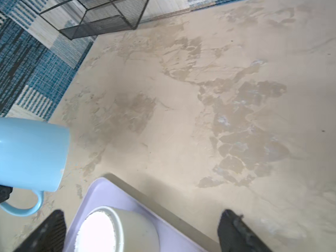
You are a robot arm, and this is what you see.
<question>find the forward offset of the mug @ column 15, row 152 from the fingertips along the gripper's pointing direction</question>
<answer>Roughly 12.2 cm.</answer>
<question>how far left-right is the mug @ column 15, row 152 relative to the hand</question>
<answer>Left: 14.1 cm.</answer>
